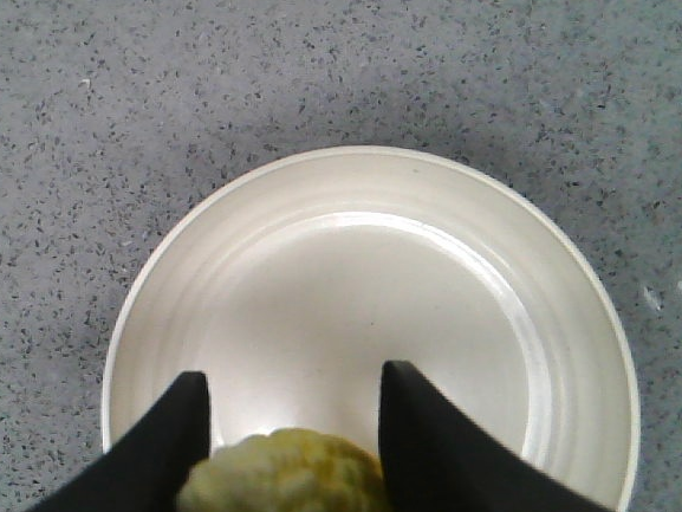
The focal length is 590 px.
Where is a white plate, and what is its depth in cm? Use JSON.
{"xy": [343, 259], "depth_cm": 24.3}
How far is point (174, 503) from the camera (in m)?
0.090
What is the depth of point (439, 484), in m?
0.083
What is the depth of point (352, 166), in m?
0.231
